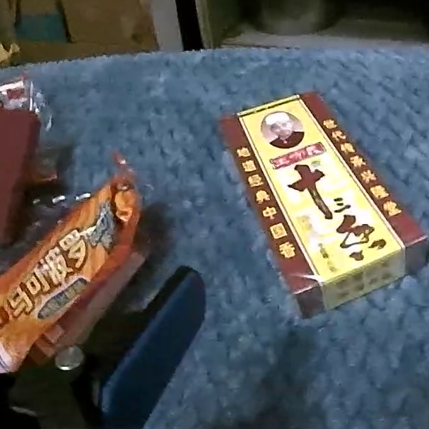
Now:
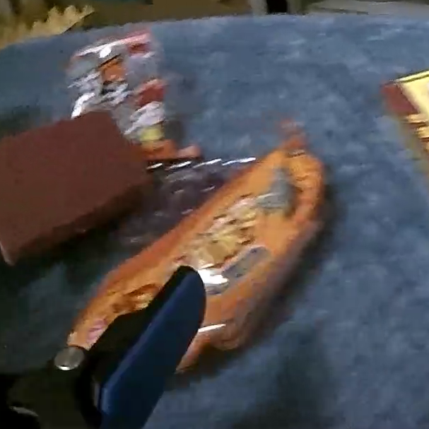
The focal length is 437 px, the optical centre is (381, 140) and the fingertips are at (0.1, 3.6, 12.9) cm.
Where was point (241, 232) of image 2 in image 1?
[67, 263]
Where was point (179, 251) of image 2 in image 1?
[23, 278]
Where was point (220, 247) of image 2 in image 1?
[51, 275]
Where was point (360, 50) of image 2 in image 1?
[220, 84]
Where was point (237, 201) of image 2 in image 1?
[67, 234]
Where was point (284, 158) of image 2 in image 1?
[111, 193]
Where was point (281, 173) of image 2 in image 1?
[107, 208]
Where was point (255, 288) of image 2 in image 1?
[73, 318]
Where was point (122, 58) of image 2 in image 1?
[3, 103]
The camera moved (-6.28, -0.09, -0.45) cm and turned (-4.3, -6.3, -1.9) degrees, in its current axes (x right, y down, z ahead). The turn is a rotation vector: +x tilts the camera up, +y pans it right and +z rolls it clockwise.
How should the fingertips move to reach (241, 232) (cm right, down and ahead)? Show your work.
Same point in image 1: (67, 263)
Lens distortion: too large to triangulate
Depth ≈ 17.4 cm
Right of the camera ≈ -5.9 cm
Down from the camera ≈ 3.9 cm
Offset = (right, down, depth) - fingertips = (-5.9, 3.9, 17.4) - (0.1, 3.6, 12.9) = (-6.0, 0.3, 4.5) cm
Between the fingers? no
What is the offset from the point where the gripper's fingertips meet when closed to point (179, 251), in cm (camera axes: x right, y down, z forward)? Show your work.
Same point in image 1: (23, 278)
Lens distortion: too large to triangulate
Depth ≈ 16.7 cm
Right of the camera ≈ -8.6 cm
Down from the camera ≈ 4.7 cm
Offset = (right, down, depth) - fingertips = (-8.6, 4.7, 16.7) - (0.1, 3.6, 12.9) = (-8.7, 1.1, 3.8) cm
Between the fingers? no
